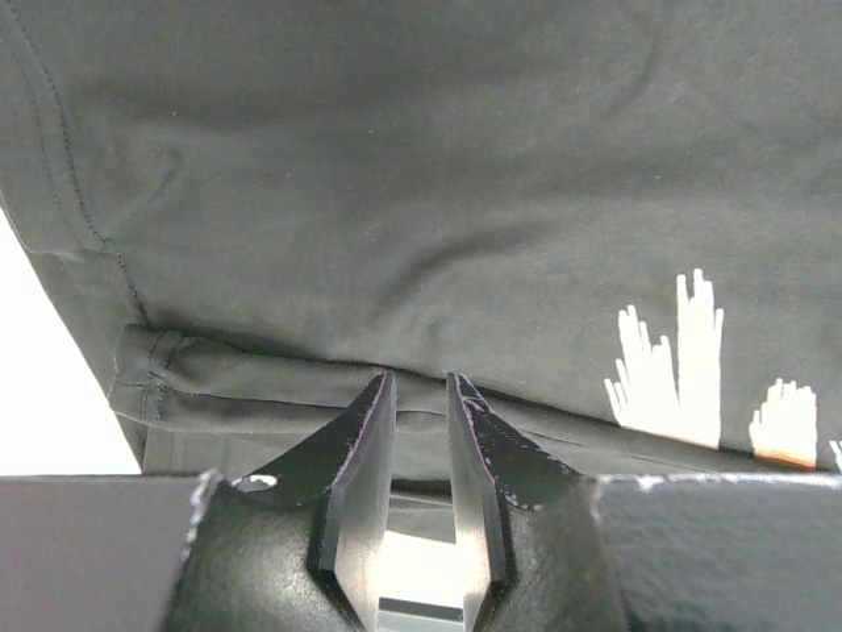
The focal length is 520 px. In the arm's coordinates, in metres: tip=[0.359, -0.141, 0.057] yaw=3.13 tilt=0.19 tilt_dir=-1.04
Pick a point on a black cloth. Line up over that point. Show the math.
Black cloth: pixel (272, 203)
Spot straight below the gripper: (431, 293)
Offset right in the picture ≈ -0.050 m
Offset up in the picture ≈ 0.032 m
Picture right, in the arm's axes = (cos(yaw), sin(yaw)) = (cos(3.13), sin(3.13)) = (-1.000, 0.012)
Picture up, in the arm's axes = (-sin(yaw), cos(yaw)) = (-0.012, -1.000)
Move = offset right * picture right + offset up * picture up = -0.050 * (-1.000, 0.012) + 0.032 * (-0.012, -1.000) = (0.050, -0.033) m
New position = tip + move = (0.359, -0.141) + (0.050, -0.033) = (0.409, -0.174) m
Distance to move = sqrt(0.050^2 + (-0.033)^2) = 0.060 m
Already lined up (within 0.02 m)? 0.060 >= 0.02, so no
